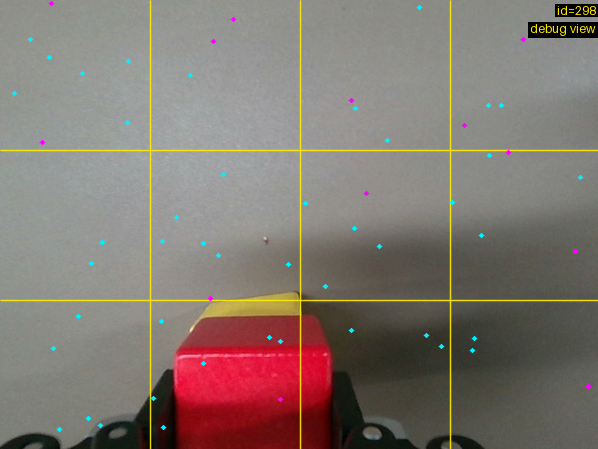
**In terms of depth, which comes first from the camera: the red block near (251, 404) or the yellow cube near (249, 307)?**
the red block

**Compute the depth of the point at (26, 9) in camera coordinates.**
around 8.8 inches

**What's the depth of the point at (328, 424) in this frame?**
around 5.4 inches

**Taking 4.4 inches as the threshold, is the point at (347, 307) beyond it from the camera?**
yes

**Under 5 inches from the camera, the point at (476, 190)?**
no

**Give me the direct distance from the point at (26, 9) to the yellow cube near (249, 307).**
around 7.7 inches

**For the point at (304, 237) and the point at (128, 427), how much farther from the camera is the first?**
around 4.8 inches

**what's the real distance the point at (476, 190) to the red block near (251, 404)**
around 6.6 inches

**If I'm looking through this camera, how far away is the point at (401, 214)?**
around 9.3 inches

